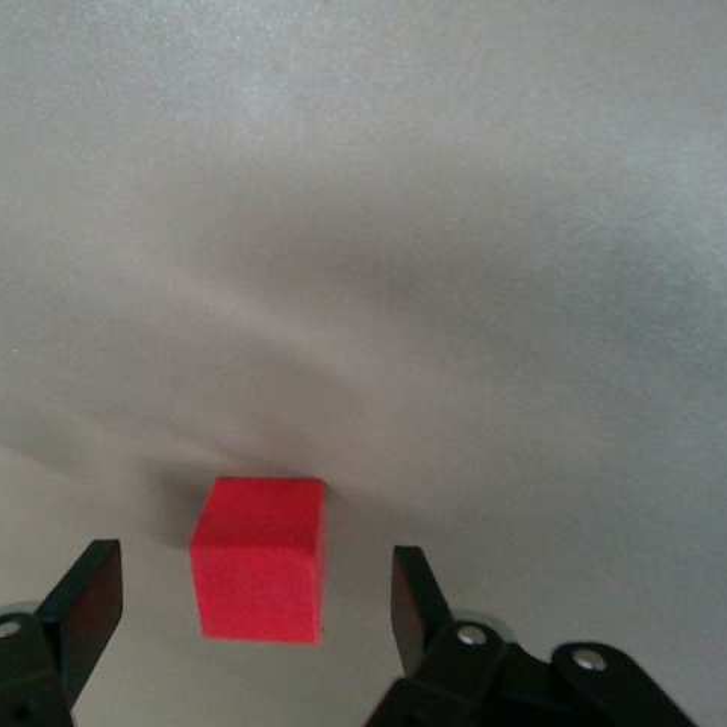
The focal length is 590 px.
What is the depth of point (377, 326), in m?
0.15
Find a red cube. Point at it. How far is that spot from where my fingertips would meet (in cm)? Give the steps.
Where the fingertips would meet: at (255, 591), depth ≈ 16.4 cm
Red cube: at (259, 536), depth ≈ 15.2 cm
Ahead = object depth − fingertip depth = 15.2 − 16.4 = -1.2 cm
Right of the fingertips ≈ 0.2 cm
Down from the fingertips ≈ -1.9 cm
Straight-line distance = √(ahead² + right² + down²) = √((-1.2)² + 0.2² + (-1.9)²) = 2.3 cm
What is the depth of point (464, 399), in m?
0.16
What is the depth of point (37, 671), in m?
0.10
